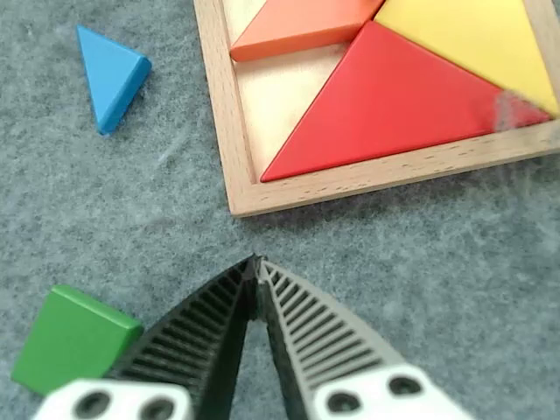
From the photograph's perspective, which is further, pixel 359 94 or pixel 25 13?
pixel 25 13

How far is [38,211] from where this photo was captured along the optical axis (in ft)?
0.510

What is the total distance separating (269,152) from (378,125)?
39 millimetres

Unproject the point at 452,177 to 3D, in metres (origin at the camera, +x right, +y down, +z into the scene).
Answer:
(0.058, -0.012, 0.133)

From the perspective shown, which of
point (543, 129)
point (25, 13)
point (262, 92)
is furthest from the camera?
point (25, 13)

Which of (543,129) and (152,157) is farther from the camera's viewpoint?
(152,157)

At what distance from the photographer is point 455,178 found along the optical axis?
13.3cm

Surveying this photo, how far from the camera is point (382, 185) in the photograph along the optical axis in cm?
13.0

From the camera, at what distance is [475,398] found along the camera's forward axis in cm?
12.2

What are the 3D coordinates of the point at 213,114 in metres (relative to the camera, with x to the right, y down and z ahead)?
(-0.024, -0.035, 0.142)

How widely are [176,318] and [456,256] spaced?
9.0 centimetres

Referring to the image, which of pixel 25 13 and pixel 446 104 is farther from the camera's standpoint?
pixel 25 13

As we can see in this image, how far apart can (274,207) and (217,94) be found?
4.7 cm

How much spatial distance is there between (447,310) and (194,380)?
8.5 centimetres

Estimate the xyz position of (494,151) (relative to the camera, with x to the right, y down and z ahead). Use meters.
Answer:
(0.068, -0.019, 0.125)

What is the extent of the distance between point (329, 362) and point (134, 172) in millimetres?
106

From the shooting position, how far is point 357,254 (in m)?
0.134

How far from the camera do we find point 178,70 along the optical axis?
0.510ft

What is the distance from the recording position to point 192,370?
8.5cm

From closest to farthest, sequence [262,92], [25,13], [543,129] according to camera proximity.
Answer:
1. [543,129]
2. [262,92]
3. [25,13]

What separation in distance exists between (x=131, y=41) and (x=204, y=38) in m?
0.035

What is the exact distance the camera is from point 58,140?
0.159m

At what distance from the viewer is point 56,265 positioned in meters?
0.151
